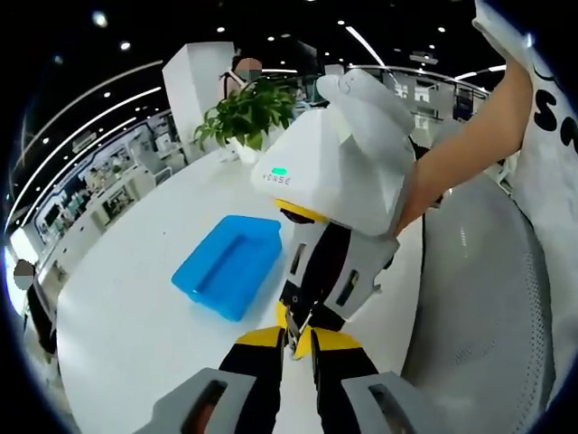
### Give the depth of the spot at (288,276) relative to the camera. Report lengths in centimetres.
The depth is 15.6 cm.

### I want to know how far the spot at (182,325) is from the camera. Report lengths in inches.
Around 9.3 in.

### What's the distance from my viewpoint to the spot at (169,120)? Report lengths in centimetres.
Looks like 346.2 cm.

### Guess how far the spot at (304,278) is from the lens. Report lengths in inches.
The depth is 5.7 in.

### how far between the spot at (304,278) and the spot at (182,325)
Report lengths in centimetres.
About 23.9 cm, straight-line.

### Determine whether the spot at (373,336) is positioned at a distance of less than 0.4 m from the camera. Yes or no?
yes

